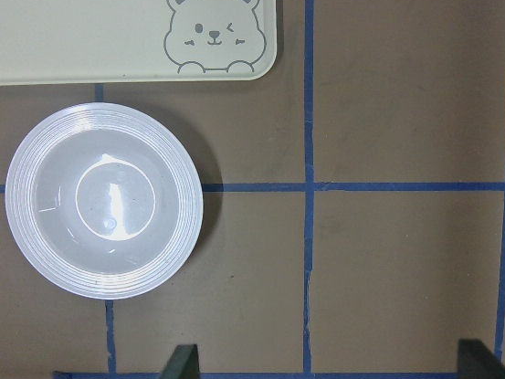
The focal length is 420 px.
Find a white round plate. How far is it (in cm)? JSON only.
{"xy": [104, 194], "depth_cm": 49.5}
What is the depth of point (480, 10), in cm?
47.6
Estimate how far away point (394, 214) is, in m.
0.504
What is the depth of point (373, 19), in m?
0.477
